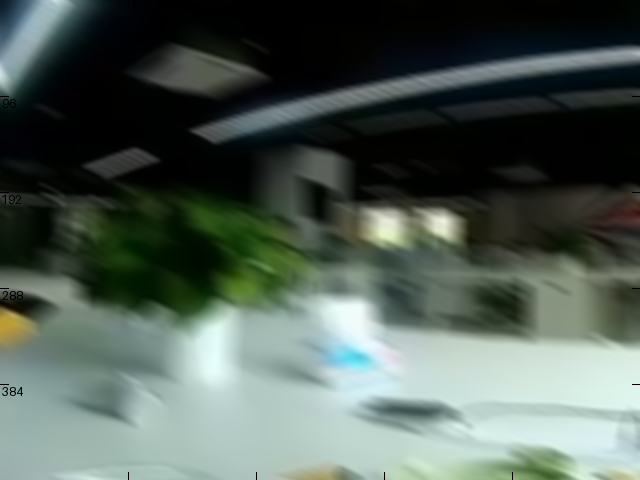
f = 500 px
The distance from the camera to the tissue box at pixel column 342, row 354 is 32 inches.
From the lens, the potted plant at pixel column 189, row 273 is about 30 inches away.
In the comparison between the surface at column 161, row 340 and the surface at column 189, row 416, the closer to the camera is the surface at column 189, row 416.
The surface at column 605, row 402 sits 24 inches from the camera.
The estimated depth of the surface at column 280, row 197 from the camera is 213 inches.
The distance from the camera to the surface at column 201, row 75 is 171 inches.
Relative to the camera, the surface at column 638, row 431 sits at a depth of 19 inches.
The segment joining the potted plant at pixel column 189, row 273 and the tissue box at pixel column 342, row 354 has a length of 11 inches.
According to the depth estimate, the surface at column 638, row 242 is 172 inches from the camera.
